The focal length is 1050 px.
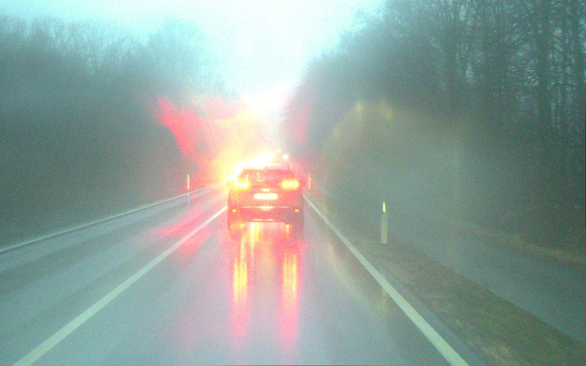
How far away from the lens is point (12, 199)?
825 inches

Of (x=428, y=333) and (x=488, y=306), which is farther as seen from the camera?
(x=488, y=306)

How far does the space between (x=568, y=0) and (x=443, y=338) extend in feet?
80.2

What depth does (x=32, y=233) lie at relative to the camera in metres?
25.3

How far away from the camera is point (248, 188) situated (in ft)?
74.6

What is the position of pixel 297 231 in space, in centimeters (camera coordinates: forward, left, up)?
(2282, -13, -113)

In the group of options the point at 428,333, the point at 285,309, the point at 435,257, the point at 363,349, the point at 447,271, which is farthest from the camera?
the point at 285,309

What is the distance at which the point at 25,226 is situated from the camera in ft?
69.3

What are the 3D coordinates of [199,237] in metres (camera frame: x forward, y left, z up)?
(22.85, 2.01, -1.26)

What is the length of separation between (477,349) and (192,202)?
1417 centimetres

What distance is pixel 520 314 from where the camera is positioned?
11326 mm

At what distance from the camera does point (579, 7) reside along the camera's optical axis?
32004mm

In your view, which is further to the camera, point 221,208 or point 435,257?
point 221,208

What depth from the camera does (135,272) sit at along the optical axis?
13640 mm

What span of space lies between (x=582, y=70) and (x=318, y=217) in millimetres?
13118

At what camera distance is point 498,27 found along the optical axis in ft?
121

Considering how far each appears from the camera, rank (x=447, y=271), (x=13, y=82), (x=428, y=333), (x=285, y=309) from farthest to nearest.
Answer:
(x=13, y=82) > (x=285, y=309) > (x=447, y=271) > (x=428, y=333)

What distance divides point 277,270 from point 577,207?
47.4 ft

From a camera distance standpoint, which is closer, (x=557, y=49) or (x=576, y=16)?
(x=557, y=49)

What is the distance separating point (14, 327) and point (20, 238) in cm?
1194

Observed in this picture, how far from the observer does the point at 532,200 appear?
35985mm

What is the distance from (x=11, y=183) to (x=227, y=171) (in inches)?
180

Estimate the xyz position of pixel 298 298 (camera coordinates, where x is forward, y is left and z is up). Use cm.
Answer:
(2266, -15, -257)
